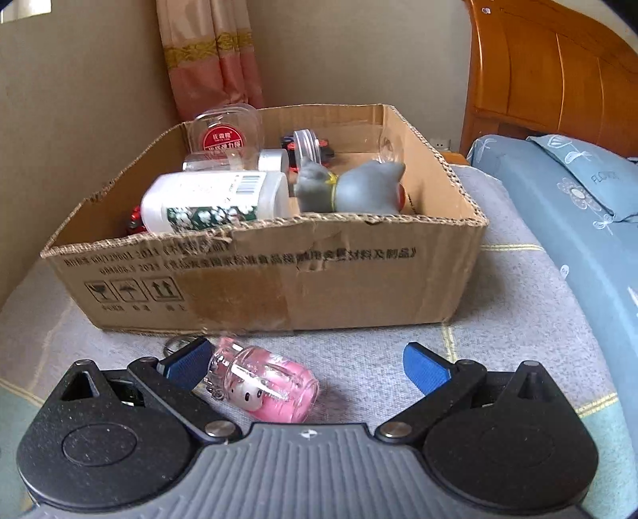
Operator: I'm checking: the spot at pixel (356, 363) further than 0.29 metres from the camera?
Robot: no
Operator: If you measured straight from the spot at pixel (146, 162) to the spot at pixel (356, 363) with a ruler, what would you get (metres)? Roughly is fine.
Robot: 0.26
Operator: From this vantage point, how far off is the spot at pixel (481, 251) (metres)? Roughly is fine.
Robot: 0.22
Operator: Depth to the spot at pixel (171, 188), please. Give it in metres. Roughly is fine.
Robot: 0.16
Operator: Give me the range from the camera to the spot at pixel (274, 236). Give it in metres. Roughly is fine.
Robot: 0.12
